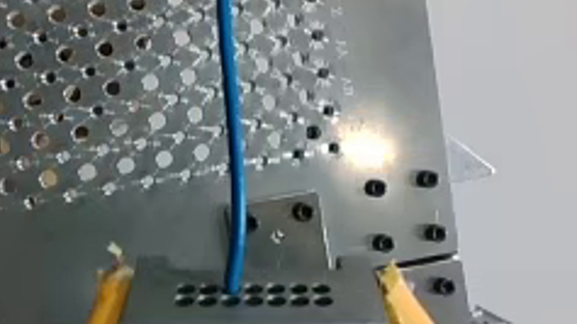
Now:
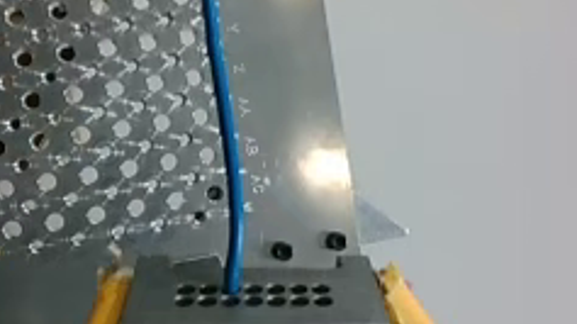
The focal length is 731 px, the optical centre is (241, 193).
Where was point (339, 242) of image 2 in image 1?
[431, 180]
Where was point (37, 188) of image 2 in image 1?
[148, 128]
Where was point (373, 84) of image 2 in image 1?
[460, 29]
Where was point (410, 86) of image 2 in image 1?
[495, 32]
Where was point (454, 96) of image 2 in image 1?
[538, 41]
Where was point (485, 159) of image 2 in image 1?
[568, 103]
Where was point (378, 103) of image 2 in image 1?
[464, 48]
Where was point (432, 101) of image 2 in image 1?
[517, 46]
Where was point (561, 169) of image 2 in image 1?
out of view
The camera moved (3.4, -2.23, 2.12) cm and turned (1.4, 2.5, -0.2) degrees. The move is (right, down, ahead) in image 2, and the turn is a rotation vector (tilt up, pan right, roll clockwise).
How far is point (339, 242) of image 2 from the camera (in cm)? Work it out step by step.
In image 1: (431, 180)
Lens distortion: small
With the camera's turn undone = (431, 180) rotated by (-1.4, -2.5, 0.2) degrees = (397, 199)
Shift in x = 397 - 339 = 58 px
Pixels from centre = 397 - 241 = 156 px
Depth = (focal length × move right - pixels from centre × move ahead) / shift = (731 × 3.4 - 156 × 2.12) / 58 = (2485.4 - 330.72) / 58 = 2154.68 / 58 = 37.1 cm
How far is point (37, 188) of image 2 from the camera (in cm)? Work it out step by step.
In image 1: (148, 128)
Lens distortion: small
With the camera's turn undone = (148, 128) rotated by (-1.4, -2.5, 0.2) degrees = (116, 145)
Shift in x = 116 - 37 = 79 px
Pixels from centre = 116 - 241 = -125 px
Depth = (focal length × move right - pixels from centre × move ahead) / shift = (731 × 3.4 - (-125) × 2.12) / 79 = (2485.4 - (-265)) / 79 = 2750.4 / 79 = 34.8 cm
